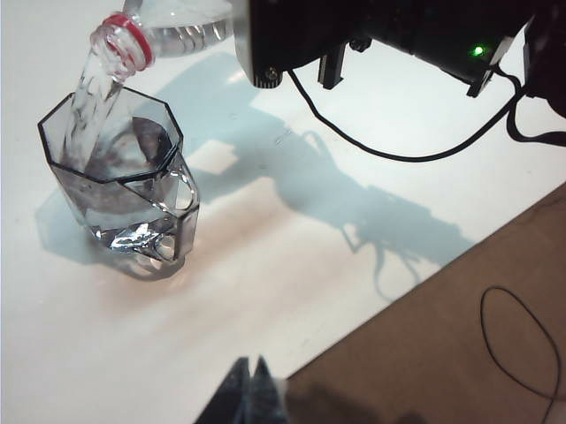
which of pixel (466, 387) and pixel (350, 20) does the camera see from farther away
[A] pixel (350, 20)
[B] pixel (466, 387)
B
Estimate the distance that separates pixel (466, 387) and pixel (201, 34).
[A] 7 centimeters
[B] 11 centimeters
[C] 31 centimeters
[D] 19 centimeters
C
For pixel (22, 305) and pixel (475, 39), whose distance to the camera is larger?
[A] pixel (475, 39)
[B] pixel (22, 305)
B
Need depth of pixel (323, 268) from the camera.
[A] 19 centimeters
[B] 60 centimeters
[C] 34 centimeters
C
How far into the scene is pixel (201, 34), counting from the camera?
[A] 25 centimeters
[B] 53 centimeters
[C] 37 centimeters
A
